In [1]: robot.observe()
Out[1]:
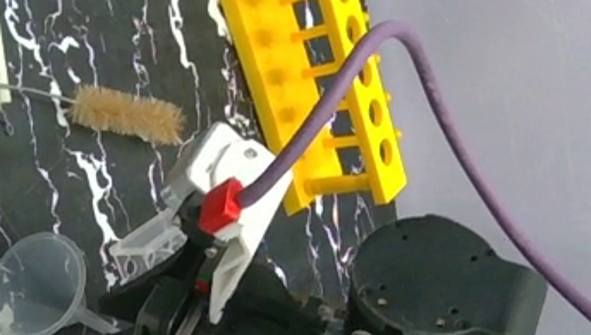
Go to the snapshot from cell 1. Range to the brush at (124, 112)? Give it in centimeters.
Its depth is about 47.1 centimetres.
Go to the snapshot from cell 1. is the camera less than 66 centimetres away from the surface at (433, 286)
Yes.
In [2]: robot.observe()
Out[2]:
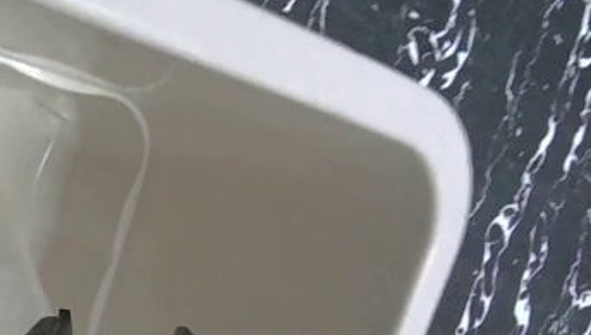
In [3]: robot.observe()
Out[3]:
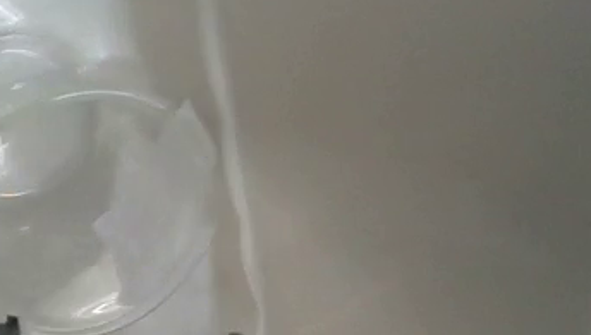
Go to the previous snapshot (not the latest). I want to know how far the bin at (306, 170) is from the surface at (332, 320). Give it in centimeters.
The distance is about 3.6 centimetres.
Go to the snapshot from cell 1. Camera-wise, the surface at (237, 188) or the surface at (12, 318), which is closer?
The surface at (237, 188), by the look of it.
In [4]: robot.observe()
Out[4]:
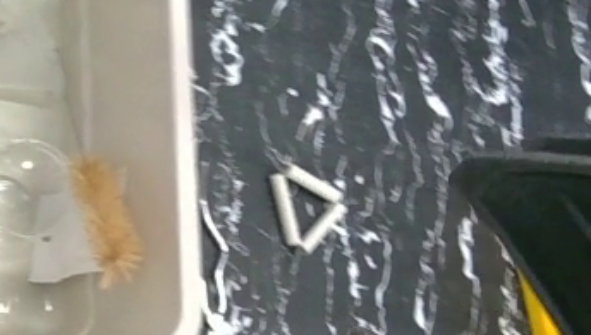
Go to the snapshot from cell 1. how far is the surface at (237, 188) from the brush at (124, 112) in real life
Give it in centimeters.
Roughly 19.0 centimetres.
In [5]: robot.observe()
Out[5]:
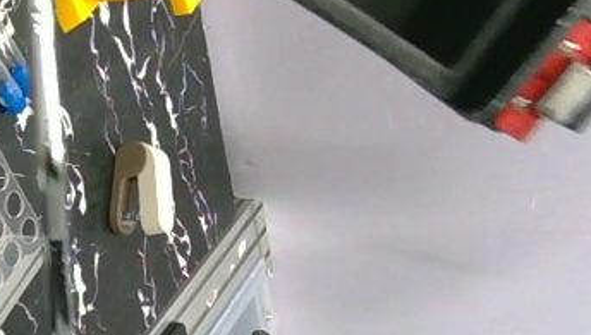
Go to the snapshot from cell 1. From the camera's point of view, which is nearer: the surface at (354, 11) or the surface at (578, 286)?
Closer: the surface at (354, 11)
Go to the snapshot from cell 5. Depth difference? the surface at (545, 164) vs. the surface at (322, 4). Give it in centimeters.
By about 53.9 centimetres.
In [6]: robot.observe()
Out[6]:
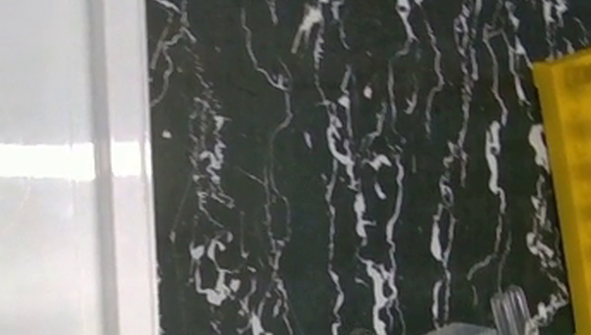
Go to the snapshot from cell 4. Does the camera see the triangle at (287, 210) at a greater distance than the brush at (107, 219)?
Yes.
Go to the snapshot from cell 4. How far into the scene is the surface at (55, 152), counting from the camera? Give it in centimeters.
I'd estimate 47.6 centimetres.
